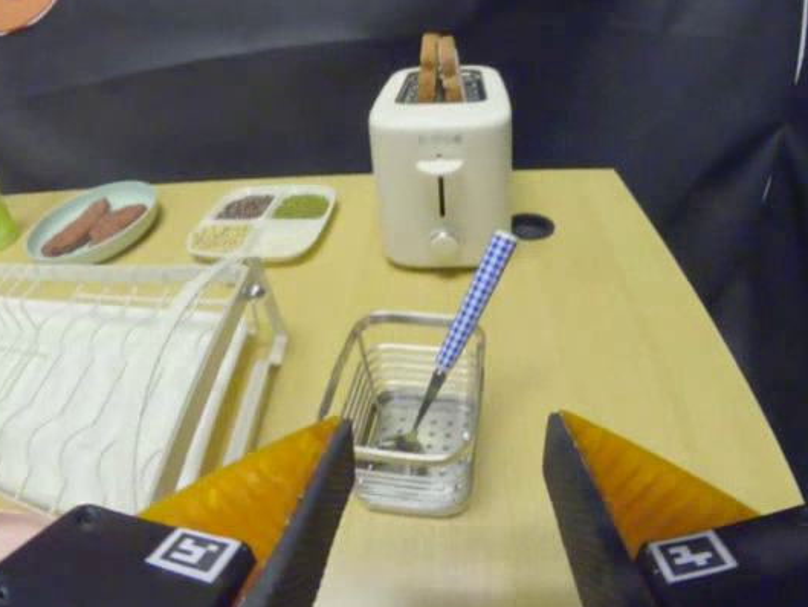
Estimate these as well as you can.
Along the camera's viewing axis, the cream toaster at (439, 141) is 38 cm out.
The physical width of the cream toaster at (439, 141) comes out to 11 cm.
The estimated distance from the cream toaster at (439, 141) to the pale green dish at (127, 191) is 52 cm.
